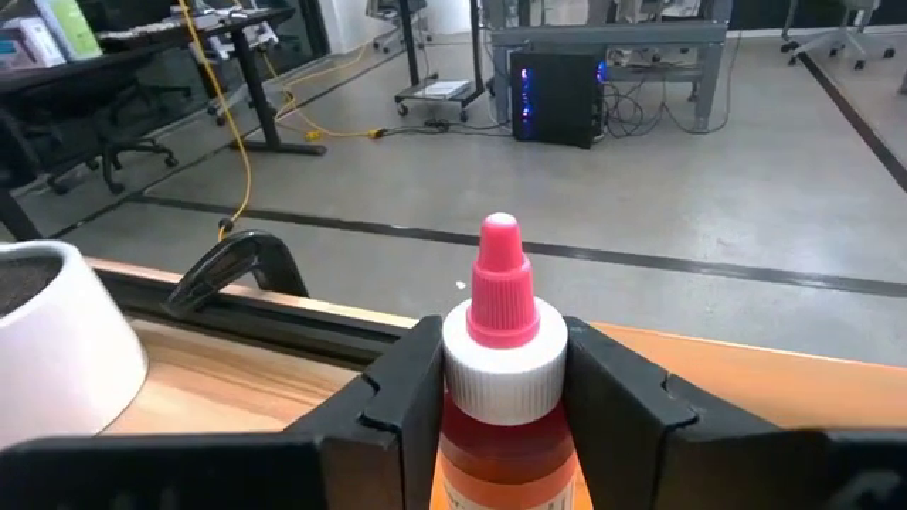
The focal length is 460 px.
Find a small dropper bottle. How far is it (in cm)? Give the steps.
Location: (508, 458)
Edges: (445, 361), (564, 361)
Size in pixels = 564 - 445 = 119 px
Physical size ≈ 2.3 cm
Depth = focal length * physical size / size in pixels = 460 * 2.3 / 119 = 8.9 cm
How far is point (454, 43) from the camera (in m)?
4.006
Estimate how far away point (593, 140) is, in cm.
242.5
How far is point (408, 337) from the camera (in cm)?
9.2
